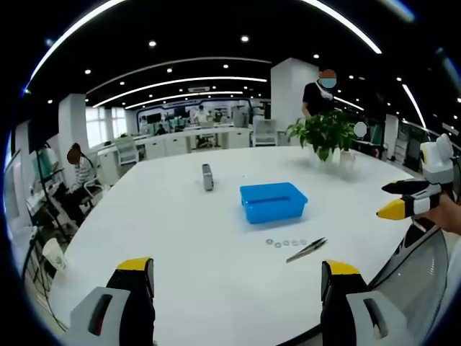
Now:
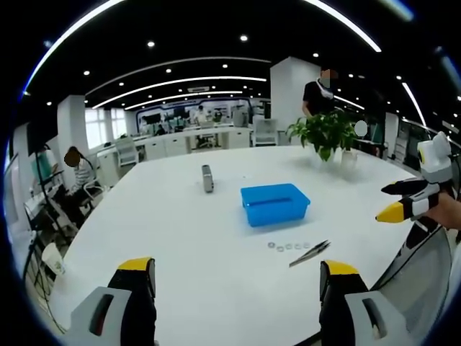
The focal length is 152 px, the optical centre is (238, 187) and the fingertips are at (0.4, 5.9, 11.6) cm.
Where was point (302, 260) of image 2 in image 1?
[299, 256]
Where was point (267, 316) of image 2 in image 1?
[265, 311]
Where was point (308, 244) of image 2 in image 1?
[305, 241]
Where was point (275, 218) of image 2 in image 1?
[273, 216]
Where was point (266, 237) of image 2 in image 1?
[265, 234]
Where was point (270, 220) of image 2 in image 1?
[269, 217]
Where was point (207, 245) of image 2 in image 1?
[207, 242]
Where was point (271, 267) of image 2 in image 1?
[269, 264]
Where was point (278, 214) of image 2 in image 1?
[276, 212]
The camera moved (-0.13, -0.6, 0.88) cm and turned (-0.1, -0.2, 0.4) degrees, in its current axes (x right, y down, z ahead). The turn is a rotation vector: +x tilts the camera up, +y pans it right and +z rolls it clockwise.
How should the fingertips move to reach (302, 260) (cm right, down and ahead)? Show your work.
Match in image 1: (299, 256)
Lens distortion: too large to triangulate
Depth ~ 26.4 cm
Right of the camera ~ 13.1 cm
Down from the camera ~ 14.7 cm
Offset = (right, down, depth) - fingertips = (13.1, 14.7, 26.4) - (0.4, 5.9, 11.6) = (12.7, 8.8, 14.8) cm
Would closing now pinch that exact spot? no
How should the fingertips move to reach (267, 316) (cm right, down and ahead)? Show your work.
Match in image 1: (265, 311)
Lens distortion: too large to triangulate
Depth ~ 16.8 cm
Right of the camera ~ 4.5 cm
Down from the camera ~ 19.7 cm
Offset = (right, down, depth) - fingertips = (4.5, 19.7, 16.8) - (0.4, 5.9, 11.6) = (4.1, 13.8, 5.2) cm
Would closing now pinch that exact spot? no
